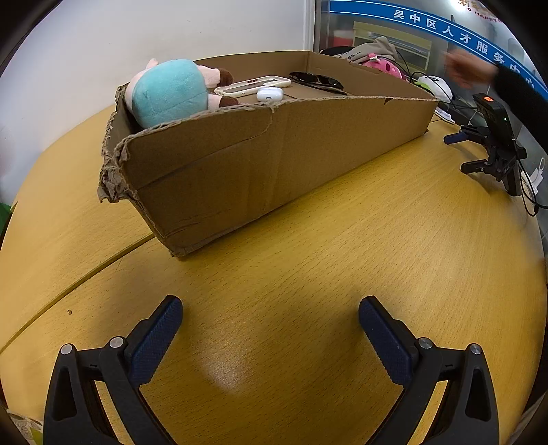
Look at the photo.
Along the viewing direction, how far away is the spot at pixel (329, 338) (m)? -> 0.09 metres.
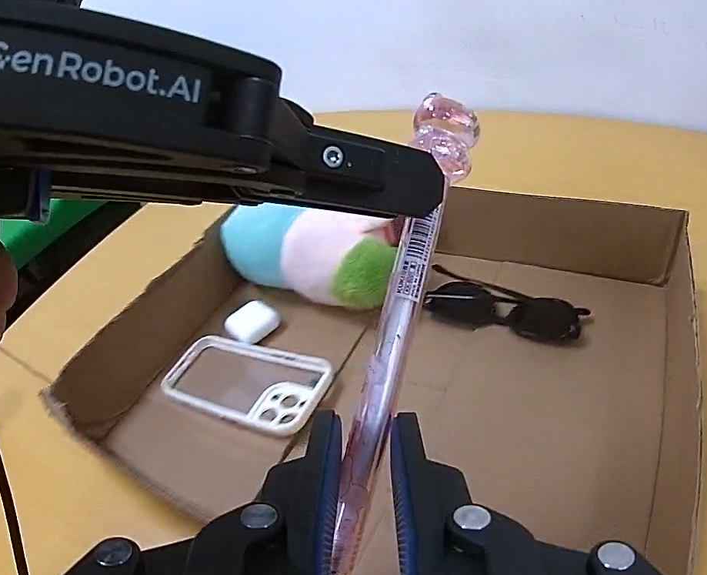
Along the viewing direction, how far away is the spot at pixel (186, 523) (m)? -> 0.30 metres.
